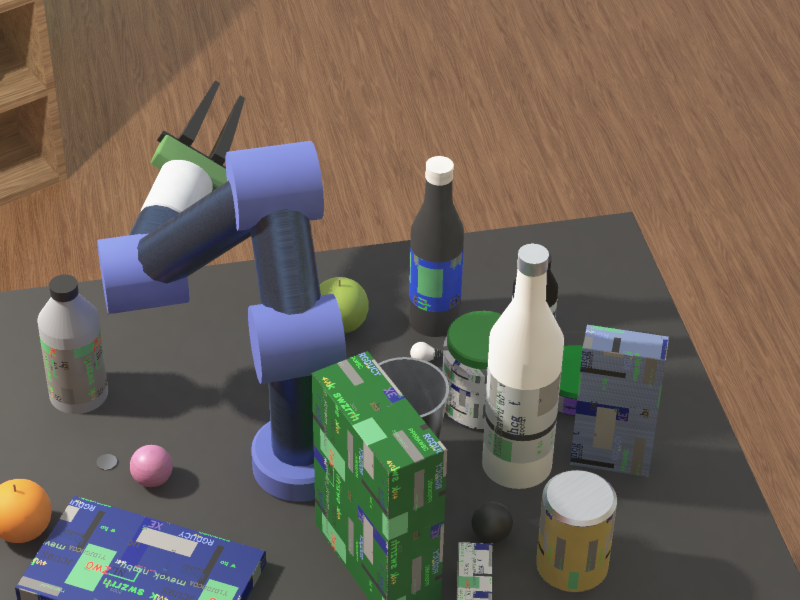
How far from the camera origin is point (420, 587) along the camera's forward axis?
191.1 cm

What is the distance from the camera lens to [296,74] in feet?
12.597

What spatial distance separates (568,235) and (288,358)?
1.881ft

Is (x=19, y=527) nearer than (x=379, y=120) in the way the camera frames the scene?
Yes

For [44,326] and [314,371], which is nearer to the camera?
[314,371]

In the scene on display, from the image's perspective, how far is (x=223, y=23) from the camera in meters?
3.967

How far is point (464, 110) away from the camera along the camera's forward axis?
12.332ft

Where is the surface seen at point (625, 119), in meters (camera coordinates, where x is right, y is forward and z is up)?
(0.439, 3.744, 0.351)

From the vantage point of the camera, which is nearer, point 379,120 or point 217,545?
point 217,545

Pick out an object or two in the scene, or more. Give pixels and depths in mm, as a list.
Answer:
- bulb (425,352): 2183 mm
- bottle (72,349): 2067 mm

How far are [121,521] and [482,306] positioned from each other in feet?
1.723

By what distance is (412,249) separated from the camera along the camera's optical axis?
2.166 meters

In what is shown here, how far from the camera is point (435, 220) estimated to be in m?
2.126

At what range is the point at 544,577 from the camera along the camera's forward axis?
1960 millimetres

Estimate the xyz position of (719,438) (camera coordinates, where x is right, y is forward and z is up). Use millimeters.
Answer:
(352, 2118, -152)

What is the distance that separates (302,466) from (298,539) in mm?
79

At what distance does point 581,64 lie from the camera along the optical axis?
3877 mm

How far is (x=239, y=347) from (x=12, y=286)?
125.5 centimetres
